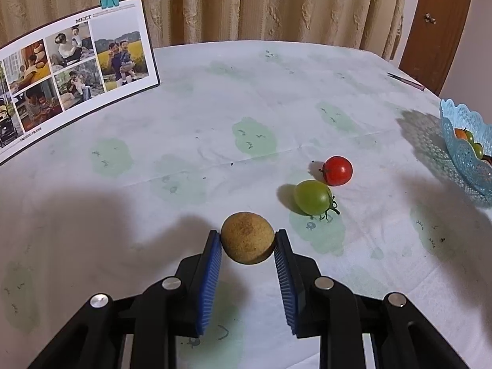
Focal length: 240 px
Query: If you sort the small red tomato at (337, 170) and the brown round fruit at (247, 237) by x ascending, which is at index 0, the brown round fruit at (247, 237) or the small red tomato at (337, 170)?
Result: The brown round fruit
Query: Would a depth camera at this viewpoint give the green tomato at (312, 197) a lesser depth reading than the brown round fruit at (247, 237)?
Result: No
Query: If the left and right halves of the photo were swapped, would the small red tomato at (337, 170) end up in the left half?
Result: Yes
